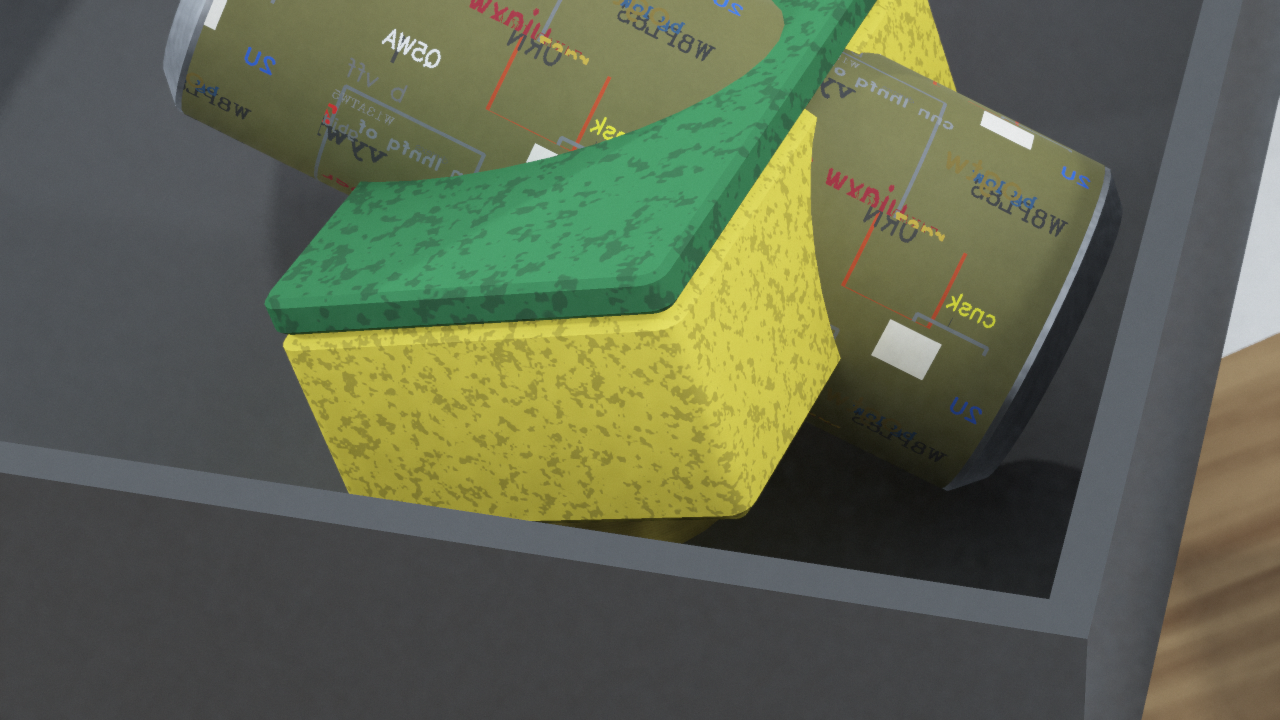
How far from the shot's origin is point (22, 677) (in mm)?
459

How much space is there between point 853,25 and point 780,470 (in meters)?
0.075

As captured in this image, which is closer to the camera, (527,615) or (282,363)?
(527,615)

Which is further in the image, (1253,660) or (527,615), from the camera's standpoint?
(1253,660)

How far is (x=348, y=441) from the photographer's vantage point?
0.482 meters

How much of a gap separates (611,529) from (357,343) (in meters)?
0.061

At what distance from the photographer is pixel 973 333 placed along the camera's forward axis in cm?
48.2

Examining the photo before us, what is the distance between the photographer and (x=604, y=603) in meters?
0.419

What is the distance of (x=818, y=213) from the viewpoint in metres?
0.481

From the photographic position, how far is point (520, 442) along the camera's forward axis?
0.469m

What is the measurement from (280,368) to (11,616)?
11.2 centimetres

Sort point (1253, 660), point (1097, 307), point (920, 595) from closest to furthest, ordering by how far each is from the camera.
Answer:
point (920, 595)
point (1253, 660)
point (1097, 307)

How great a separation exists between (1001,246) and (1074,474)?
58 mm

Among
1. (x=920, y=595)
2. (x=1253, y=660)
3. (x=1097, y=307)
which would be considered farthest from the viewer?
(x=1097, y=307)

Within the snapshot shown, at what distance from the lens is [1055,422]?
21.12 inches

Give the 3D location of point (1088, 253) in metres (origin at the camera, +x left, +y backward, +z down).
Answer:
(-0.063, -0.485, -0.015)

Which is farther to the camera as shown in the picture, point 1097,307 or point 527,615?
point 1097,307

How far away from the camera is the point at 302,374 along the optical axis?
0.478m

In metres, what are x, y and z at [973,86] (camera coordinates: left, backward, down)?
(-0.058, -0.603, -0.048)

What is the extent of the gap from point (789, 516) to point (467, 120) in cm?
8.5

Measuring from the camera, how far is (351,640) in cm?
43.6

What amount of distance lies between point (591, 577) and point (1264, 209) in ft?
0.663

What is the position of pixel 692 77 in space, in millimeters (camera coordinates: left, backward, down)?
(-7, -482, -39)
